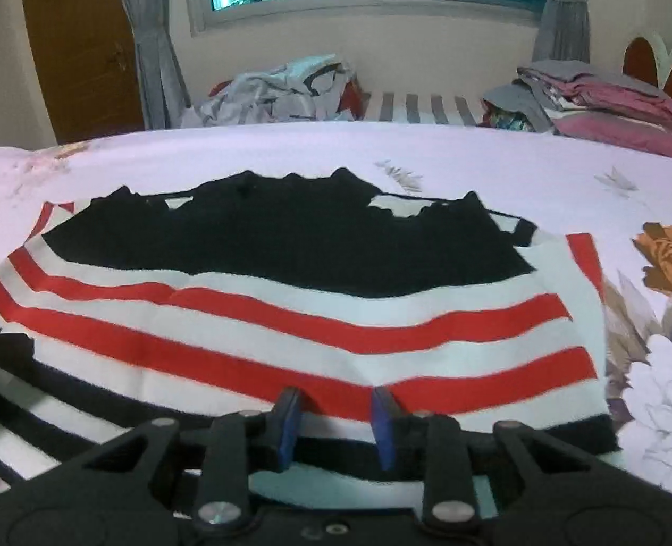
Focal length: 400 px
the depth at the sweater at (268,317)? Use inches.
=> About 7.8 inches
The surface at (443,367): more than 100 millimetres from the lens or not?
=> Yes
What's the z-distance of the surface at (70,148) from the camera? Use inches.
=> About 21.5 inches
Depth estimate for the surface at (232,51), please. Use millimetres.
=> About 1662 millimetres
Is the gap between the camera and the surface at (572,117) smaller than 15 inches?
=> No
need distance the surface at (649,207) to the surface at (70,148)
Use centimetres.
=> About 81.0 centimetres
